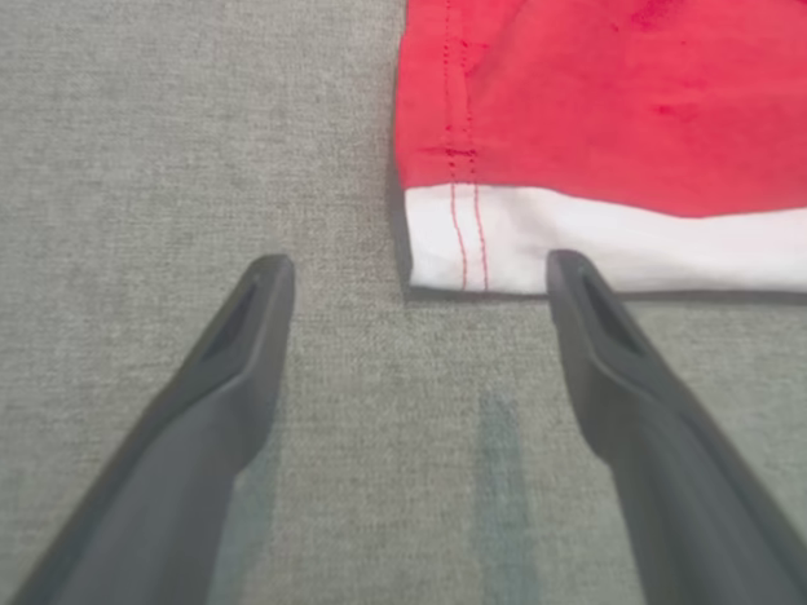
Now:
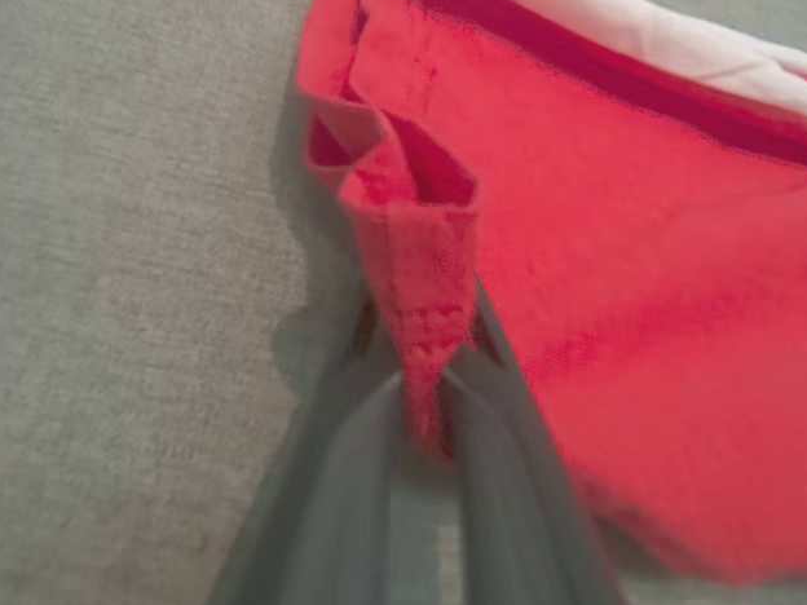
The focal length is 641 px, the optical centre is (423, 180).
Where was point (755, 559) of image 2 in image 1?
[645, 81]
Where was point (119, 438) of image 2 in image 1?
[260, 64]
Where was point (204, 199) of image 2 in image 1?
out of view
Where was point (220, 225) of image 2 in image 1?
out of view
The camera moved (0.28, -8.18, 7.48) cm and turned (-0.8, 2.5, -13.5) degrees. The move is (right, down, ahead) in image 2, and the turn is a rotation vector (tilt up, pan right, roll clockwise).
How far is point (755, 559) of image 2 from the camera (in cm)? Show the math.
Same point in image 1: (645, 81)
Lens distortion: too large to triangulate
Depth by eye ≈ 10.8 cm
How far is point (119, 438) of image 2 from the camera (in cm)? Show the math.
Same point in image 1: (260, 64)
Lens distortion: small
With the camera's turn undone = (260, 64) rotated by (0.8, -2.5, 13.5) degrees = (263, 15)
Parallax in y = 15 - 438 = -423 px
Pixels from centre = 15 - 180 = -165 px
Depth = (focal length · move down - pixels from centre · move ahead) / parallax = (641 · (-8.18) - (-165) · 7.48) / (-423) = (-5243.38 - (-1234.2)) / (-423) = -4009.18 / (-423) = 9.5 cm
